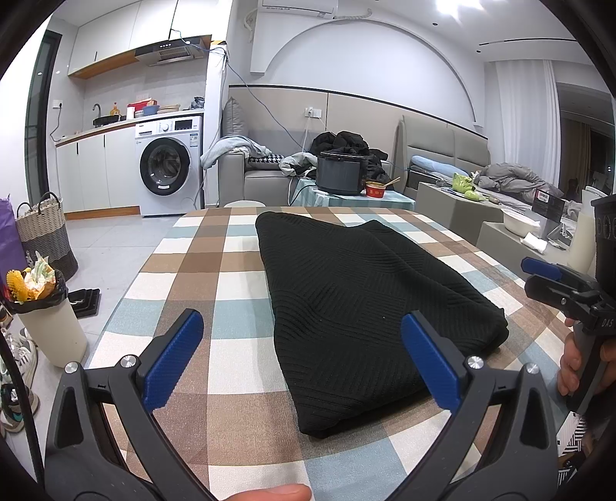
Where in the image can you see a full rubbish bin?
[49, 319]

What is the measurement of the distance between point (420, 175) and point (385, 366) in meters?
2.953

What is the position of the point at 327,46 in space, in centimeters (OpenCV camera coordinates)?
(32.5, -237.8, 210.4)

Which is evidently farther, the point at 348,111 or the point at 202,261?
the point at 348,111

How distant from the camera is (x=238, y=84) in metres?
2.121

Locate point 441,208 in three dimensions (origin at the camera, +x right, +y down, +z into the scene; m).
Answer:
(0.708, -0.182, 1.032)

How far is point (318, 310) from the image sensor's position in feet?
0.884

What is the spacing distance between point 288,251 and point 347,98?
2.709 meters

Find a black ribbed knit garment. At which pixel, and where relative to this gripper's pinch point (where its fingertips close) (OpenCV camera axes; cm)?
(358, 307), offset (7.2, 4.3, 15.0)

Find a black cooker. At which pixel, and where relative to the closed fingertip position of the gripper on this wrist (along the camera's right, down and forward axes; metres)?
(341,174), offset (0.247, -0.453, 1.235)

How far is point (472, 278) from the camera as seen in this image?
38.4 cm

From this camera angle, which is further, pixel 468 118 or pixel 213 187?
pixel 468 118

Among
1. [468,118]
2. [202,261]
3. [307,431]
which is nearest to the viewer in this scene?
[307,431]

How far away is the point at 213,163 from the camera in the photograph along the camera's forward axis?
1823mm

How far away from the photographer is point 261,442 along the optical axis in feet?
0.449

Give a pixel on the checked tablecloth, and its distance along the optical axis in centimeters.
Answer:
[215, 270], 36.1 centimeters

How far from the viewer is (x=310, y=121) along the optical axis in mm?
2421

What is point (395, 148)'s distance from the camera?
8.979 ft

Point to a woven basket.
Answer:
[42,231]

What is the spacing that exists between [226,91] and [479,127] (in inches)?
159.55

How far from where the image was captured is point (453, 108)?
2.698 m

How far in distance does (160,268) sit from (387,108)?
310.5cm

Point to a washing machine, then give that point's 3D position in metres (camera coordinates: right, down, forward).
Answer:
(169, 165), at (-1.261, -0.759, 1.961)
